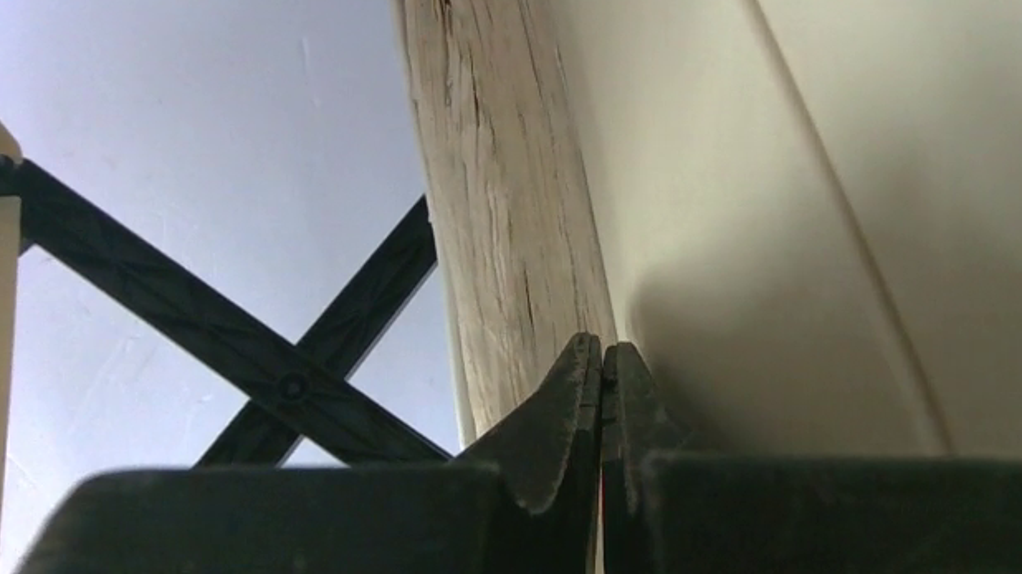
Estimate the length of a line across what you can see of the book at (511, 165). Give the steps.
True size ≈ 3.7 cm
Endpoints: (426, 180), (579, 154)
Apparent size = sqrt((579 - 426)^2 + (180 - 154)^2) = 155 px
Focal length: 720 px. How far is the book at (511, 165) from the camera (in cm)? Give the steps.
Depth = focal length * true size / apparent size = 720 * 3.7 / 155 = 17.2 cm
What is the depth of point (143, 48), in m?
0.43
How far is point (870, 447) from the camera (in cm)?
8.2
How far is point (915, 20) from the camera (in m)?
0.07
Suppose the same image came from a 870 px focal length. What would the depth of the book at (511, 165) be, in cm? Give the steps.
Depth = focal length * true size / apparent size = 870 * 3.7 / 155 = 20.8 cm
